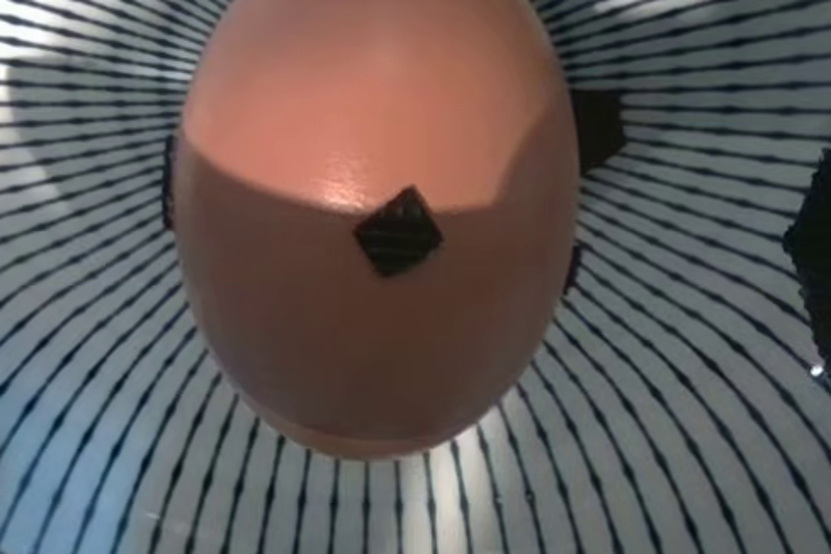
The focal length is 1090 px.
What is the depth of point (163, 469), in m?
0.177
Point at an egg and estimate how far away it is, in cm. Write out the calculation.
Position in the image: (374, 186)
Edges: (172, 170), (577, 202)
Apparent size = sqrt((577 - 172)**2 + (202 - 170)**2) = 406 px
True size ~ 4.2 cm
Depth = focal length * true size / apparent size = 1090 * 4.2 / 406 = 11.3 cm
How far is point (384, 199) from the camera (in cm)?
10.3
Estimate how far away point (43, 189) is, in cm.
15.3
